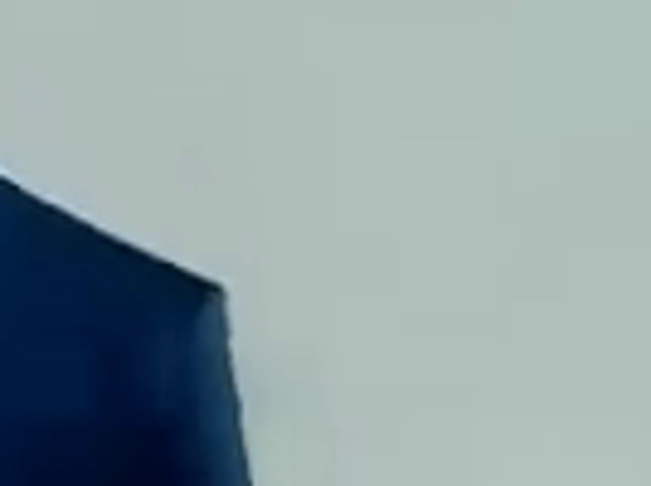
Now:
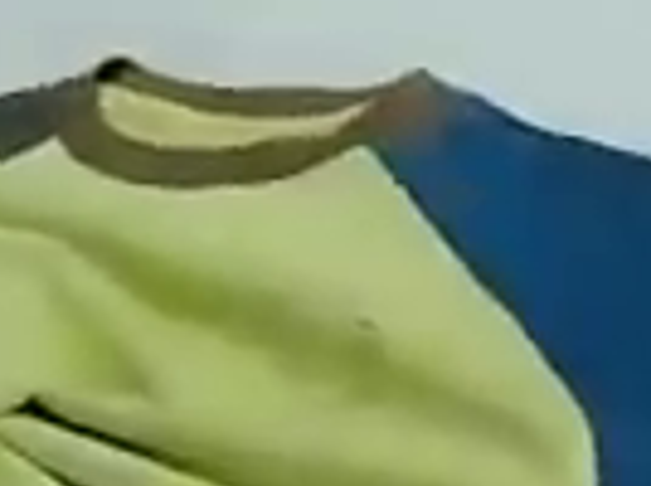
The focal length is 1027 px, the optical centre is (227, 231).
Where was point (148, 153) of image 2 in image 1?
out of view
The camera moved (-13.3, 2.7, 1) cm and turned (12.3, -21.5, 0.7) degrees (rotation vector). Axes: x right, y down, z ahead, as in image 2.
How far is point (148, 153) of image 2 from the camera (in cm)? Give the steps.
Same point in image 1: out of view, so can't triangulate
Depth by eye ≈ 33.7 cm
